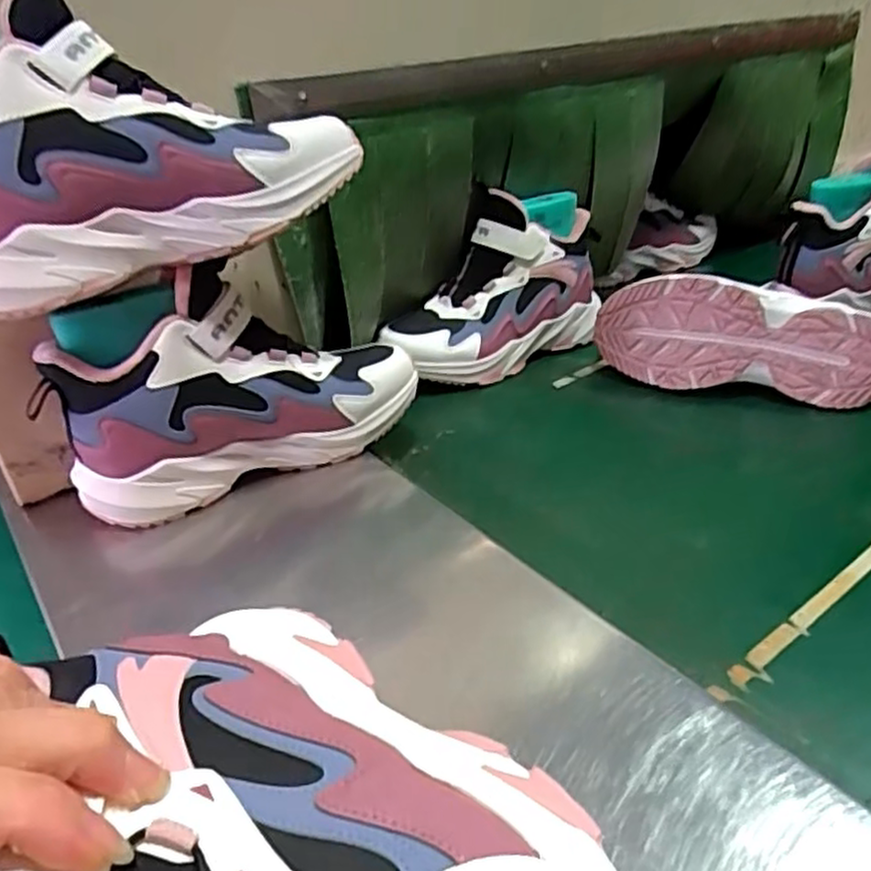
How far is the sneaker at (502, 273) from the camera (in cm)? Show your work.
Edges: (378, 330), (594, 330)
Actual size parallel to the image plane ≈ 20.7 cm
Apparent size = 594 − 378 = 216 px
Focal length ≈ 730 px
Depth = focal length × actual size ÷ apparent size = 730 × 20.7 ÷ 216 = 70.0 cm
